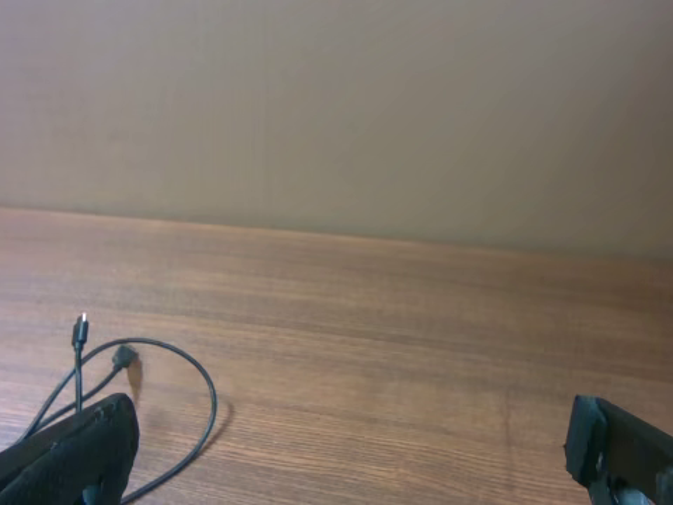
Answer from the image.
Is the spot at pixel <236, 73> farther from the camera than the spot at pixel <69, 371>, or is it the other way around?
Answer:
the spot at pixel <236, 73>
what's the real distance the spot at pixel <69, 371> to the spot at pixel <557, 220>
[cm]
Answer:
approx. 56.6 cm
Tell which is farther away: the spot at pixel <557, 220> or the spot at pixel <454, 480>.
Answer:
the spot at pixel <557, 220>
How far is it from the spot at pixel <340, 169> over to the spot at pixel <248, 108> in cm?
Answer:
approx. 14.1 cm
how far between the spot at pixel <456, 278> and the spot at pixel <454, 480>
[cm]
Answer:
approx. 27.4 cm
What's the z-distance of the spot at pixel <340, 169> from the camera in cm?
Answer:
approx. 61.0 cm
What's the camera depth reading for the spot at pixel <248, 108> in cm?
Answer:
approx. 59.8 cm
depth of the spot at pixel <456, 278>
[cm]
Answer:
approx. 52.9 cm
